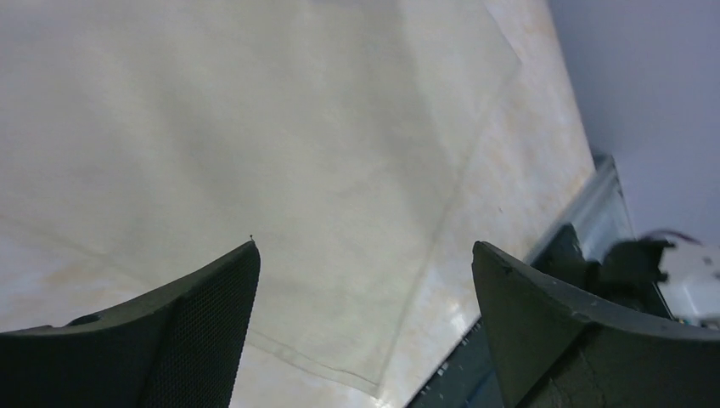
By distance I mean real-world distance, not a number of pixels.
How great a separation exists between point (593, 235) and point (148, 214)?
654 mm

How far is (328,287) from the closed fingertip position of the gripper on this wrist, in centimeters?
17.9

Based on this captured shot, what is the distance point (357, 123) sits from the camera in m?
0.342

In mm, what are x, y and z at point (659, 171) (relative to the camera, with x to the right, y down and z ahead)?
(511, -57, 631)

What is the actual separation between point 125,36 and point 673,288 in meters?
0.533

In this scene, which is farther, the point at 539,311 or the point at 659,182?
the point at 659,182

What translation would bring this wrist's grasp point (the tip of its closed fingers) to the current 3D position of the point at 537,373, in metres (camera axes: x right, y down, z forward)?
(0.043, 0.024, -0.057)

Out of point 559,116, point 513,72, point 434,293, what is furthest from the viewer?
point 559,116

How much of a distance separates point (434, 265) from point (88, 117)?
321 millimetres

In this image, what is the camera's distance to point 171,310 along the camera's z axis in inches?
3.21

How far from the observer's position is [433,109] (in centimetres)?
40.4

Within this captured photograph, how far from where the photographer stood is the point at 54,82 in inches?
8.44

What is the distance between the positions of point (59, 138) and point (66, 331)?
0.694ft

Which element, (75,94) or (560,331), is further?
(75,94)

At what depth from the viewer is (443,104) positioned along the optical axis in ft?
1.356

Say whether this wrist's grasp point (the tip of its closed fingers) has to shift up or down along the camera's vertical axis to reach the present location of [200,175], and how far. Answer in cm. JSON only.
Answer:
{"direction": "up", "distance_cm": 4.0}

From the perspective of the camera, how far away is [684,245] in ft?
1.297

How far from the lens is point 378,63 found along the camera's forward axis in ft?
1.182

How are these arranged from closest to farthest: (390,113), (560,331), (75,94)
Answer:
(560,331), (75,94), (390,113)

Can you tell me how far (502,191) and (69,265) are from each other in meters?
0.440

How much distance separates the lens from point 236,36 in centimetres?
27.9

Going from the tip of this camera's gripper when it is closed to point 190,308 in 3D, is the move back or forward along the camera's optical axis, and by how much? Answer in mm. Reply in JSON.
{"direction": "back", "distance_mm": 60}

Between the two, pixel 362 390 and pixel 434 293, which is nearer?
pixel 362 390

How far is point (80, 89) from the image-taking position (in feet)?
0.725

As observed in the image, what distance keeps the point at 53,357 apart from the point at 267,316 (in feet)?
0.804

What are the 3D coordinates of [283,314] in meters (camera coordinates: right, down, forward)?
(-0.066, 0.088, 0.292)

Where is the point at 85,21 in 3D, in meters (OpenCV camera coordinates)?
(-0.173, -0.112, 0.224)
